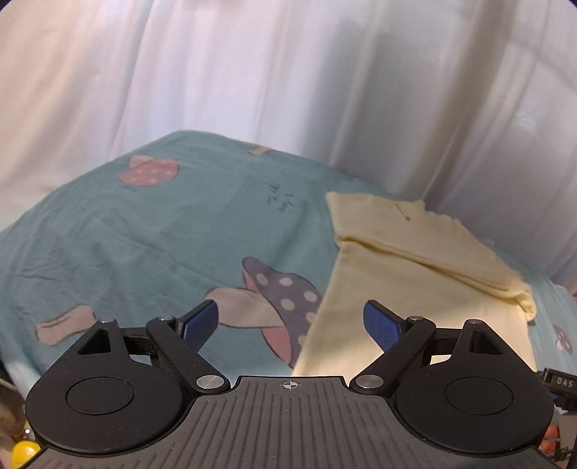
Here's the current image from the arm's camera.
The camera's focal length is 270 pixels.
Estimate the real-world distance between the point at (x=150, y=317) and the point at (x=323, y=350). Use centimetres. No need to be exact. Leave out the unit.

18

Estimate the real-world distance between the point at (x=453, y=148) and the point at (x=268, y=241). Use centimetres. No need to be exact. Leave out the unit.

48

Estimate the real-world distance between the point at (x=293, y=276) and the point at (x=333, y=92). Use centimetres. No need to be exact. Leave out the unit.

44

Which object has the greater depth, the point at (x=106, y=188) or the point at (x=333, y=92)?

point at (x=333, y=92)

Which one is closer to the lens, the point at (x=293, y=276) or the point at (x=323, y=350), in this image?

point at (x=323, y=350)

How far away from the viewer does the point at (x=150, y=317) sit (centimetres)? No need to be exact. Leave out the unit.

24

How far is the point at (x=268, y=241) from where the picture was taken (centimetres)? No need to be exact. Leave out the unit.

37

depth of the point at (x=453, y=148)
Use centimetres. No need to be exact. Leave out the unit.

51

